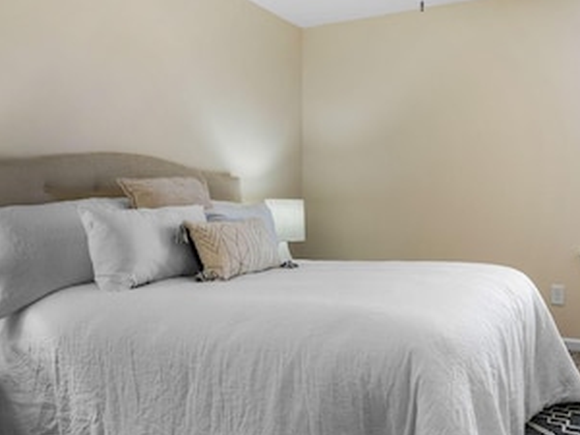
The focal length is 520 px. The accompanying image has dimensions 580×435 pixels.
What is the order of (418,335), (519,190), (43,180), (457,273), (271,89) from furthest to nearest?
1. (271,89)
2. (519,190)
3. (43,180)
4. (457,273)
5. (418,335)

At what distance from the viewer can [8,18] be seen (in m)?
2.63

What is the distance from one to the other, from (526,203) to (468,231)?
1.59 ft

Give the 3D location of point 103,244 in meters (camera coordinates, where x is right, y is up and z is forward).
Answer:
(-0.73, -0.10, 2.36)

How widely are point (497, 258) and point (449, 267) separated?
138 cm

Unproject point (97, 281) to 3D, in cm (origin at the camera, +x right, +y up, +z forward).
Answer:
(-75, -25, 236)

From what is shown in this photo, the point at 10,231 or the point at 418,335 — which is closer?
the point at 418,335

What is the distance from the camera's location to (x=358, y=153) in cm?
428

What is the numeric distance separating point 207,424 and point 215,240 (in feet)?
2.99

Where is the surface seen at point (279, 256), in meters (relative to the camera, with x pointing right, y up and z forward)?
(-0.03, -0.20, 2.82)

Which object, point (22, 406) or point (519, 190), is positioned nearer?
point (22, 406)

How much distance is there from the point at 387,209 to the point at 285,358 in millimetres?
2715

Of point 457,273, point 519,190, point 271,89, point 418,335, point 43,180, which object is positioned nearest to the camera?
point 418,335

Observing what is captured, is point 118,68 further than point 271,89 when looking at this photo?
No

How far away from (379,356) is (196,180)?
1949 millimetres

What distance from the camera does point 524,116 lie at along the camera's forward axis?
11.3ft

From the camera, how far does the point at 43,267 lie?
2342 millimetres

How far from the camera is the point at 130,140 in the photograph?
10.4ft

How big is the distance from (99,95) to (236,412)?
2.00 metres

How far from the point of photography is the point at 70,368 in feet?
6.91

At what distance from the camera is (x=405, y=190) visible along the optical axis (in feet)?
13.3

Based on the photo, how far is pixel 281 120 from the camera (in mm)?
4334

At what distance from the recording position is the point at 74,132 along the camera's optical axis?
9.51 ft
